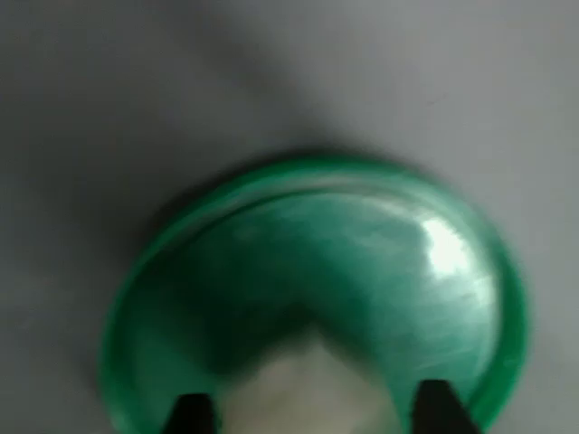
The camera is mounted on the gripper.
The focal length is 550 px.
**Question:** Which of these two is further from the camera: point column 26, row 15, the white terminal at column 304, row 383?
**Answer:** The white terminal at column 304, row 383

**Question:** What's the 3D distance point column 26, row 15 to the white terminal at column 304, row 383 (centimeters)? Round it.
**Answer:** 8 centimeters

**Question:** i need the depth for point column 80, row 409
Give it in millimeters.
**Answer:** 122 millimeters

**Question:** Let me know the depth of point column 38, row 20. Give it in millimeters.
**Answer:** 89 millimeters

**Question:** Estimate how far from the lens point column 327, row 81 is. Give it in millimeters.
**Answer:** 98 millimeters

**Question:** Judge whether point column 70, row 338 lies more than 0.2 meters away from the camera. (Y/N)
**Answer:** N

